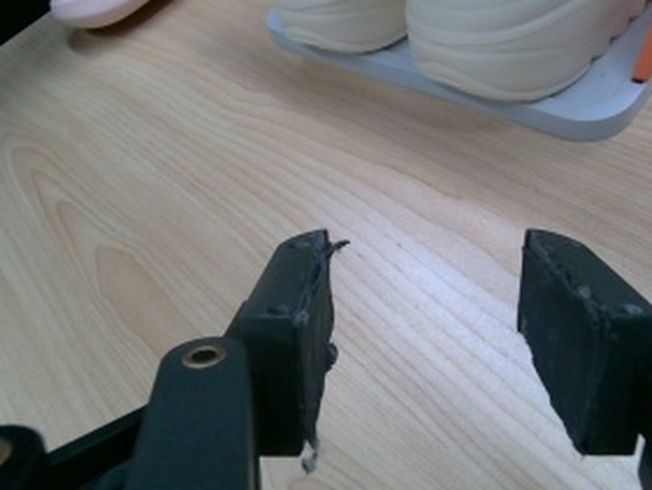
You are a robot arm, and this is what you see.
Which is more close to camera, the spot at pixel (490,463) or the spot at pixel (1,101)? spot at pixel (490,463)
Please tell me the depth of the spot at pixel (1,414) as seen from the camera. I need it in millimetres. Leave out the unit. 248
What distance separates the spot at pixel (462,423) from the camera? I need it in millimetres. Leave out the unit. 168
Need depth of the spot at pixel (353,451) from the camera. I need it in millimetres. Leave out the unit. 177
